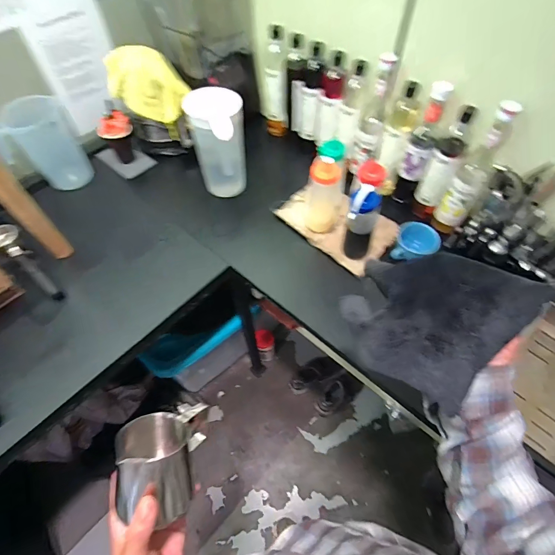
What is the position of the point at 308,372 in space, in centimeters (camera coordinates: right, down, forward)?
(14.6, 45.1, 154.3)

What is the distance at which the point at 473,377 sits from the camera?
14.19 inches

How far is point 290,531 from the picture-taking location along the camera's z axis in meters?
0.494

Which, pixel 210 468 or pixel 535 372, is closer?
pixel 535 372

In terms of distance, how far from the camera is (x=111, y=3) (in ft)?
3.324

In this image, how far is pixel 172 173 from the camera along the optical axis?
3.574ft

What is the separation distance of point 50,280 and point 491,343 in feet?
3.016

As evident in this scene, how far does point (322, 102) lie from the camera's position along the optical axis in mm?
947

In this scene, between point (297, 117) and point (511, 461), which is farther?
point (297, 117)

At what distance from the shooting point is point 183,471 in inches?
12.97

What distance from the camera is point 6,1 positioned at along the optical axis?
0.862 metres

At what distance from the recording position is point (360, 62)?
848 mm

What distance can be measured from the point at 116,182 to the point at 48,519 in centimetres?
134.3

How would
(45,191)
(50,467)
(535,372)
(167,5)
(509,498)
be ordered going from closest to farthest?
(509,498), (535,372), (167,5), (45,191), (50,467)

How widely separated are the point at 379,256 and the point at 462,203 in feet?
0.735

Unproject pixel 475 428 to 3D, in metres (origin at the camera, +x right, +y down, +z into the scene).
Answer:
(0.226, 0.174, 0.365)

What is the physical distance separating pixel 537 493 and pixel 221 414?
1393 mm

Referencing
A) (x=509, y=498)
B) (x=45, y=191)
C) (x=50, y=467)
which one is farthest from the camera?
(x=50, y=467)

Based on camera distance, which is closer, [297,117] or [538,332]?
[538,332]

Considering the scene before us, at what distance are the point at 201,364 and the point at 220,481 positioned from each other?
0.529m

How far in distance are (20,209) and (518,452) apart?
3.241ft

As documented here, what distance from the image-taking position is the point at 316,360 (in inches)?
60.09

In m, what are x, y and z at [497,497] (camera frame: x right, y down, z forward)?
(0.239, 0.239, 0.339)
